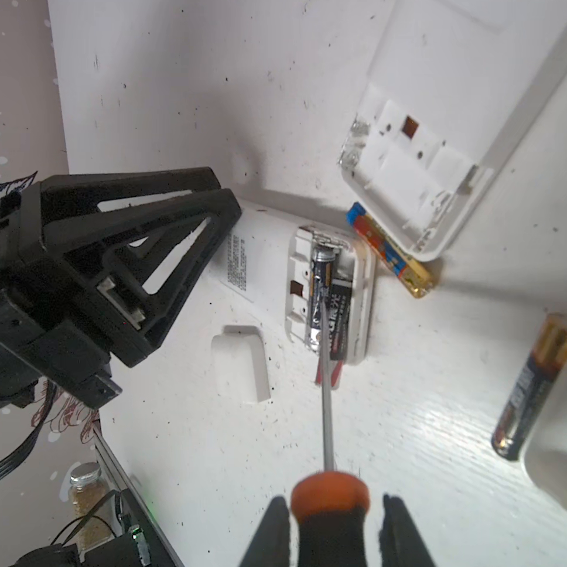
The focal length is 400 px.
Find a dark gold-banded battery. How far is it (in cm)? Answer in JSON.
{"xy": [537, 383], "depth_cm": 10.6}
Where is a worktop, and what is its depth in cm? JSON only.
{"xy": [416, 444], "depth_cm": 15.3}
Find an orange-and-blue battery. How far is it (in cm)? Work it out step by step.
Location: (388, 250)
Endpoints: (352, 206), (428, 292)
Apparent size = √((428 - 352)² + (292 - 206)²) = 115 px
Physical size ≈ 4.3 cm
Distance from the camera = focal length × physical size / apparent size = 400 × 4.3 / 115 = 15.0 cm
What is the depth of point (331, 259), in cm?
15.6
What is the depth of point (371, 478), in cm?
17.5
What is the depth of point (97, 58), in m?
0.412
